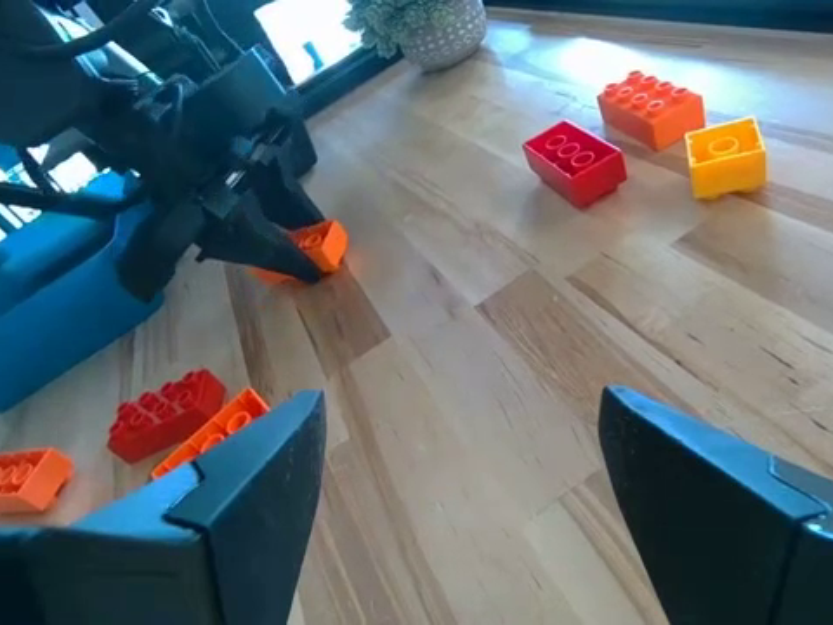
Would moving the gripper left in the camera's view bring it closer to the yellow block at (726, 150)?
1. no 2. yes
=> 1
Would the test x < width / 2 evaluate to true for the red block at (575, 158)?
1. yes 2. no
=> 2
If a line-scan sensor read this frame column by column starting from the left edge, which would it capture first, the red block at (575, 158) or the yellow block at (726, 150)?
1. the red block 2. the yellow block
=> 1
